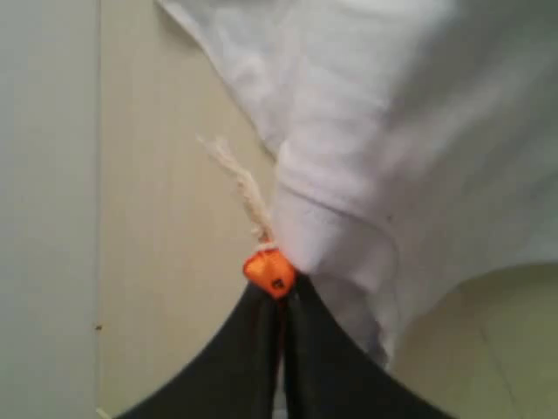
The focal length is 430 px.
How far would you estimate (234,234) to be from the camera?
1.202ft

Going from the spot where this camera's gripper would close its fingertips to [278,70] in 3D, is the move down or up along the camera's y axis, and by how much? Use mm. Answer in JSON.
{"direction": "up", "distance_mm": 117}

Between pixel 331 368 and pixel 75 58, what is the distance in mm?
411

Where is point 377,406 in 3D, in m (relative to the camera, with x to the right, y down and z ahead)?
(0.014, 0.030, 0.061)

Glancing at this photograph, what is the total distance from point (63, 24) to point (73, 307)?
0.971 ft

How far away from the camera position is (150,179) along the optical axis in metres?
0.408

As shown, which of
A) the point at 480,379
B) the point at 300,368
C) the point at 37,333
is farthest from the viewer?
the point at 37,333

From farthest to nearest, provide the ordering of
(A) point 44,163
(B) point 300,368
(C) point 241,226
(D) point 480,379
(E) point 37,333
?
1. (E) point 37,333
2. (A) point 44,163
3. (C) point 241,226
4. (D) point 480,379
5. (B) point 300,368

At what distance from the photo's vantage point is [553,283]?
242 millimetres

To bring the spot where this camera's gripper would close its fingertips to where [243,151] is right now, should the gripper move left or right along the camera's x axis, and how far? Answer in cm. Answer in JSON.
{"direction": "left", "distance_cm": 2.9}

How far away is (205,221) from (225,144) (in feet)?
0.244

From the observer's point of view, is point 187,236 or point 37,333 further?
point 37,333

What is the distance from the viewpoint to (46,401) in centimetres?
48.4

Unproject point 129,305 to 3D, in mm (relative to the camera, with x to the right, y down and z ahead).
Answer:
(-158, 123, 462)

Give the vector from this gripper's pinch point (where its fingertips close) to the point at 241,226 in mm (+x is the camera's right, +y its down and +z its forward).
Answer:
(-31, -1, 240)

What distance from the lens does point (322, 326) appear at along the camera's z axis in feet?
0.284

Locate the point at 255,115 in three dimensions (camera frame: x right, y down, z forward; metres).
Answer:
(-0.017, -0.056, 0.323)

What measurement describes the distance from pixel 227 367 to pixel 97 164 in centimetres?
41.8

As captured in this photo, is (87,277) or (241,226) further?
(87,277)

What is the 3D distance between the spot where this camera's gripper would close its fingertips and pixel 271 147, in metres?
0.211

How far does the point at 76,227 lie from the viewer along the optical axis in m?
0.454

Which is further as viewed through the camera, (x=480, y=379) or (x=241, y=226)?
(x=241, y=226)

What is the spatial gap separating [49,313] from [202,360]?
453 mm

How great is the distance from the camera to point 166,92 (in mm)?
376

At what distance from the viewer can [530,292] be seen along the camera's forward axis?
251 mm

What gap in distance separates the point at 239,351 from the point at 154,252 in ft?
1.204

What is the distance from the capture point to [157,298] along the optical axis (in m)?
0.436
